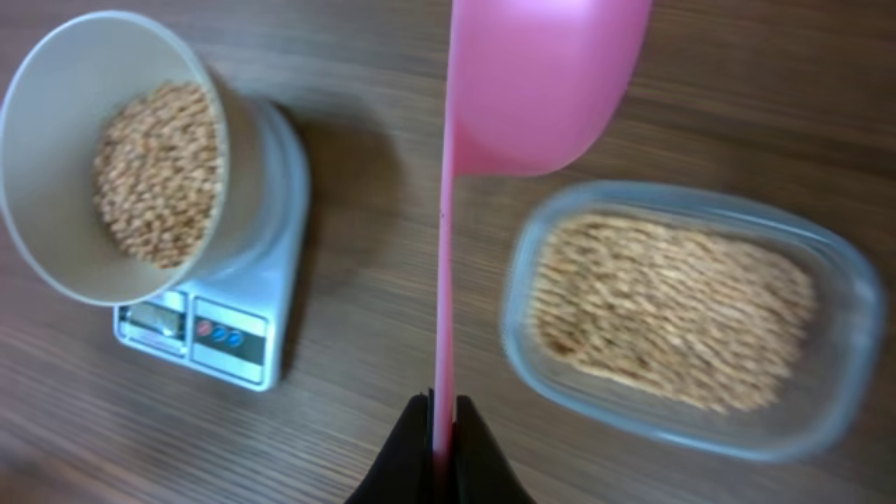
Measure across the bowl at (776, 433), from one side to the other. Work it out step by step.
Physical size: about 12.1 cm
Edge pixels: (665, 439), (720, 194)
Apparent size = sqrt((720 - 665)^2 + (439 - 194)^2) = 251 px
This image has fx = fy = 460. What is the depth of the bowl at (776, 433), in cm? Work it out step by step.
Distance from the camera = focal length * physical size / apparent size = 460 * 12.1 / 251 = 22.2 cm
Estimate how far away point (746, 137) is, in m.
0.27
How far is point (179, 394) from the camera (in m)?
0.38
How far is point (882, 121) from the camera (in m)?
0.25
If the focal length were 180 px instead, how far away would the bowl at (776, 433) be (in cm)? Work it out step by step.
Distance from the camera = focal length * physical size / apparent size = 180 * 12.1 / 251 = 8.7 cm
